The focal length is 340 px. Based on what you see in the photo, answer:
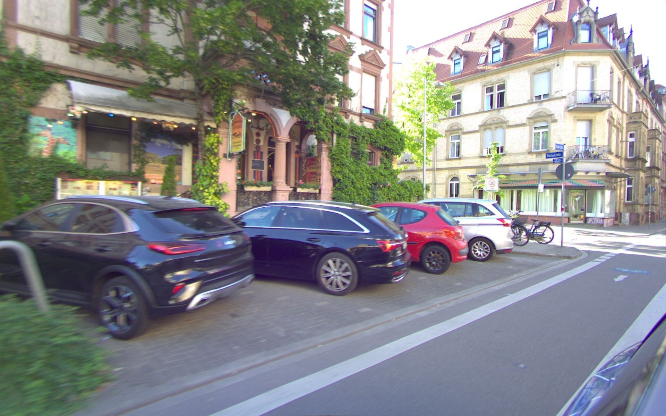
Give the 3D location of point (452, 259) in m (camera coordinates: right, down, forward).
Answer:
(2.64, 1.15, 7.35)

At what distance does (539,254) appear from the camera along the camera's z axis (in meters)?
10.3

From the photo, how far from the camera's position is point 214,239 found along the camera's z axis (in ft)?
13.5

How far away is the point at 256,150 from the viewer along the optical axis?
42.6 feet

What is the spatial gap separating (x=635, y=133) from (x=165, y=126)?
126 feet

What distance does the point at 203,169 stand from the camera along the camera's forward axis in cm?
978

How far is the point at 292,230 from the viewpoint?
19.1 ft

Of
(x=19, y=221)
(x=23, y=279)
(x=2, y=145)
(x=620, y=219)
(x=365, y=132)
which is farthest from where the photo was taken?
(x=620, y=219)

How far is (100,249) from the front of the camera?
3.80 m

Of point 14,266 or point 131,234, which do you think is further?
point 14,266

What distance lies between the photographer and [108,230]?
13.2 ft

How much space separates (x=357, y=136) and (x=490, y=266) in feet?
31.7

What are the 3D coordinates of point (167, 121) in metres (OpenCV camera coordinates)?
(-5.01, -2.46, 10.72)

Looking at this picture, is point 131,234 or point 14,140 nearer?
point 131,234

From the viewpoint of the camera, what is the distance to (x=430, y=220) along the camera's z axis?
7.56m

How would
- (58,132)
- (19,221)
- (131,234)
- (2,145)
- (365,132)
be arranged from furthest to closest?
(365,132) → (58,132) → (2,145) → (19,221) → (131,234)

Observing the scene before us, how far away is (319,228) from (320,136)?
747 cm

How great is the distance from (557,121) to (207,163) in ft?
85.1

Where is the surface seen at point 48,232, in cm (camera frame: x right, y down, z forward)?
(-340, 33, 417)

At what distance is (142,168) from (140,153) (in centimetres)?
46

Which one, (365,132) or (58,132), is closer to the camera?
(58,132)

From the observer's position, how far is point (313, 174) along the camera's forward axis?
1394 cm

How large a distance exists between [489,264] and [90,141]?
37.6ft
